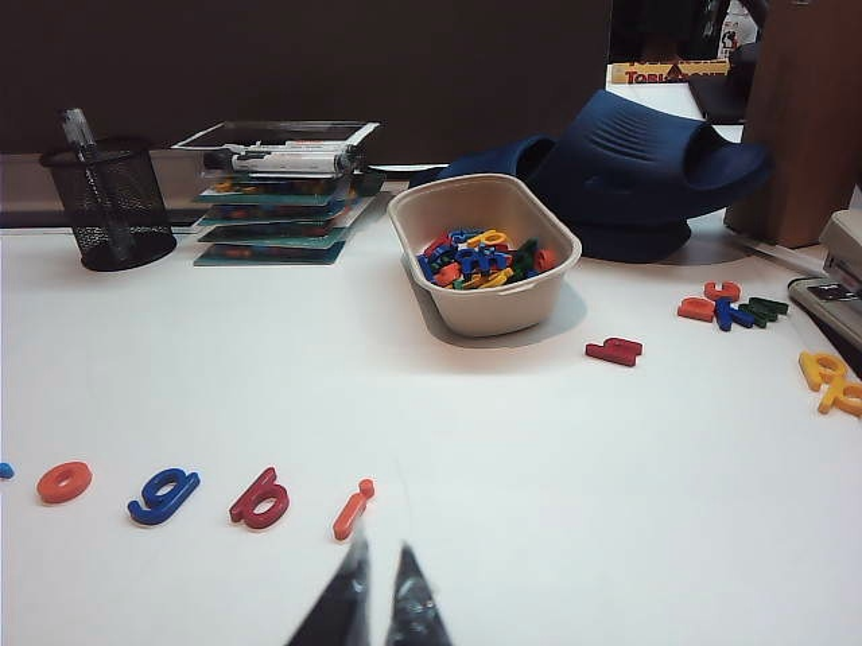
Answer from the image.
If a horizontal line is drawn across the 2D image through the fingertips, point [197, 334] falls above it.
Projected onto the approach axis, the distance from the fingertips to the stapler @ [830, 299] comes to 12.0 in.
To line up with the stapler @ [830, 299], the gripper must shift right.
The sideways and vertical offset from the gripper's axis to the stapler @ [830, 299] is 10.5 in right and 4.8 in down.
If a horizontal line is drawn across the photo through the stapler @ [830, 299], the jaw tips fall below it.
